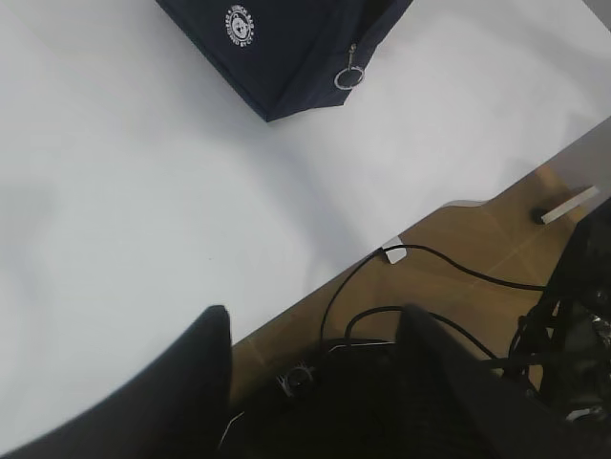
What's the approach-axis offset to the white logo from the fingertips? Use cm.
34.5 centimetres ahead.

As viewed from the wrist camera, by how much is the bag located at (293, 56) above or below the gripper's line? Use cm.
About 5.3 centimetres up.

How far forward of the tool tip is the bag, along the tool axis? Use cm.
32.1 centimetres or so.

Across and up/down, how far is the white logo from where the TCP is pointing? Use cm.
The offset is 6.3 centimetres to the left and 8.1 centimetres up.

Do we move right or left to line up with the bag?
My answer: left.

